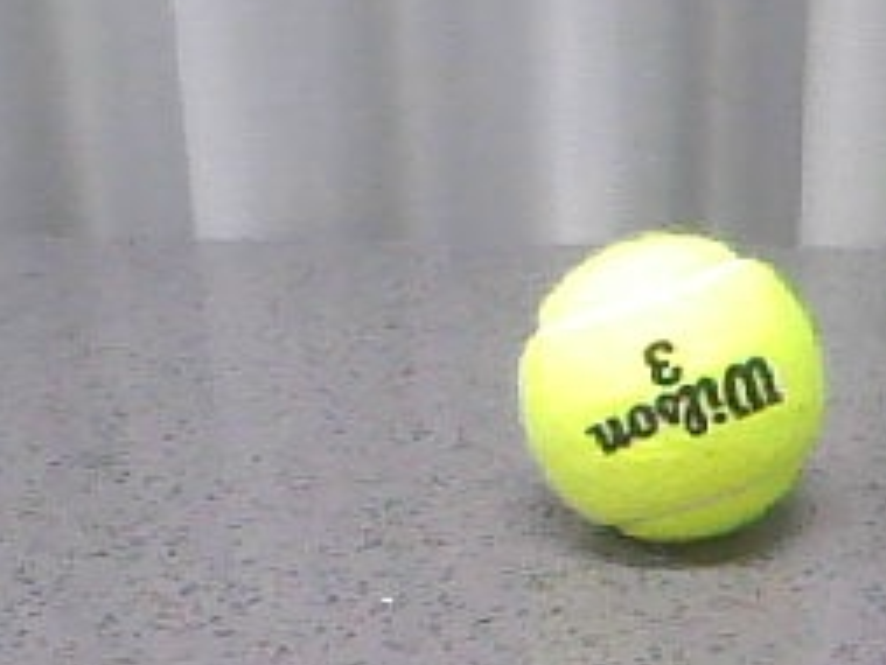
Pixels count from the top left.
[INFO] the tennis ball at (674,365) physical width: 0.064 metres
